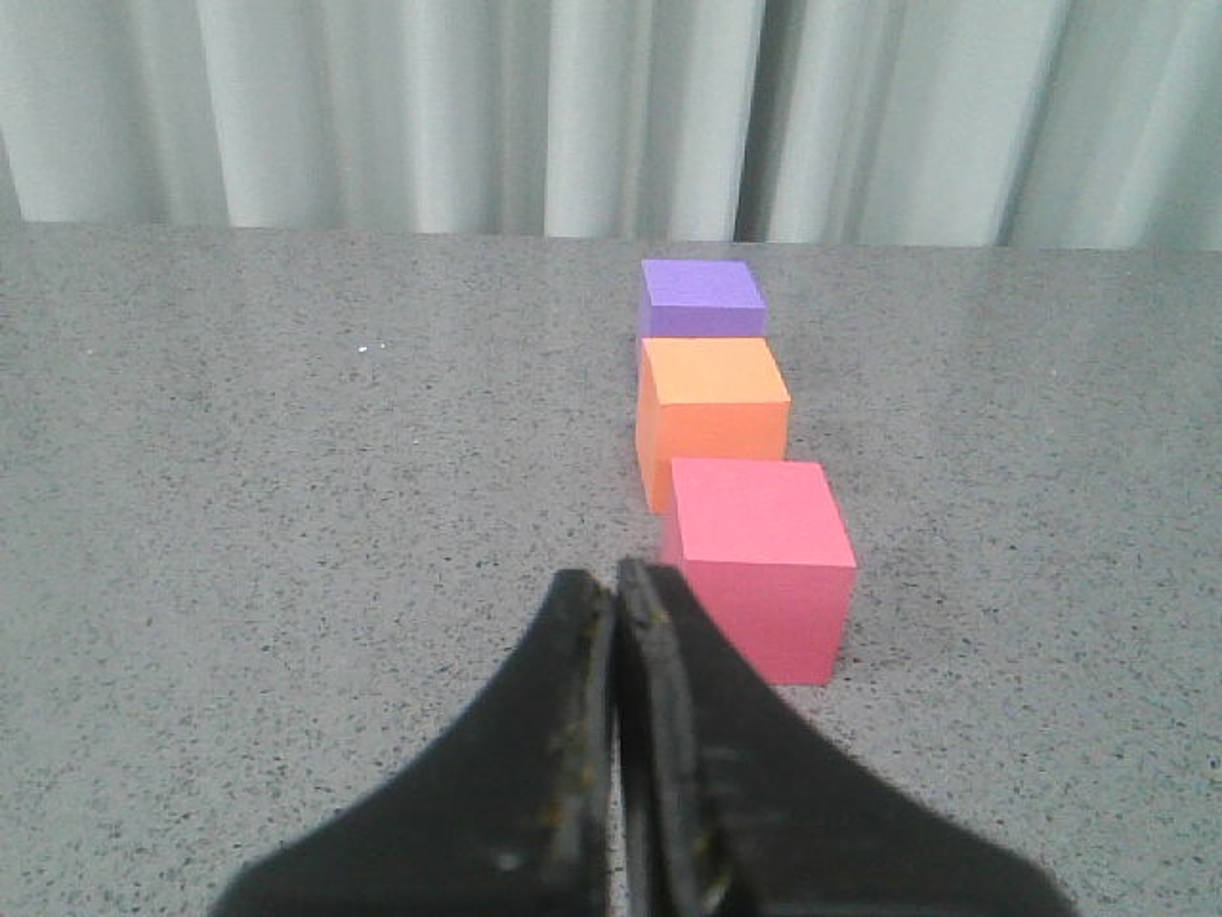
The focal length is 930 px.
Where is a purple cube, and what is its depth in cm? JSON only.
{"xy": [690, 297], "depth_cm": 49.1}
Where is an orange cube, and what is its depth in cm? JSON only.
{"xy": [715, 396], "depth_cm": 40.5}
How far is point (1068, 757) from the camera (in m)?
0.330
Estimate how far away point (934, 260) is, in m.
0.704
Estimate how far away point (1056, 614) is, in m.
0.390
